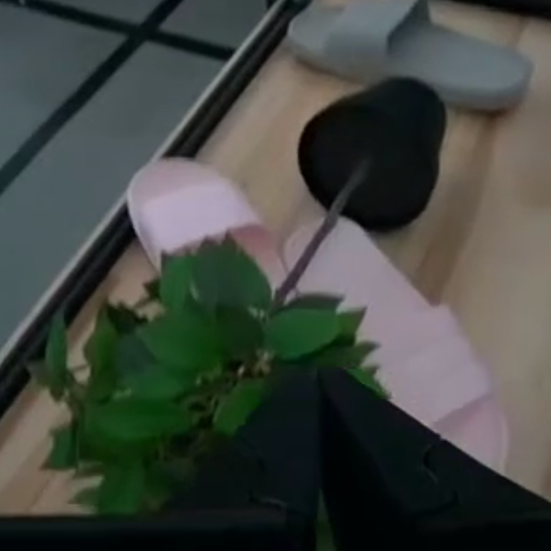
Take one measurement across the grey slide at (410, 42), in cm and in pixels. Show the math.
Real size ≈ 26.6 cm
Edges: (300, 13), (529, 74)
Apparent size = √((529 − 300)² + (74 − 13)²) = 237 px
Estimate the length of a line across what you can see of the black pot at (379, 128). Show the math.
Real size ≈ 11.2 cm
Edges: (315, 116), (437, 177)
Apparent size = √((437 − 315)² + (177 − 116)²) = 136 px
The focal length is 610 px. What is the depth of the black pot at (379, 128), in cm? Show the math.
Distance from the camera = focal length × real size ÷ apparent size = 610 × 11.2 ÷ 136 = 50.2 cm
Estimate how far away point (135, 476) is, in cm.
34.9
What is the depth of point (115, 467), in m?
0.353
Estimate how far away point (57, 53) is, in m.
2.139
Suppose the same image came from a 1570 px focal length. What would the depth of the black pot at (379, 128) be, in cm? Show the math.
Distance from the camera = focal length × real size ÷ apparent size = 1570 × 11.2 ÷ 136 = 129.3 cm
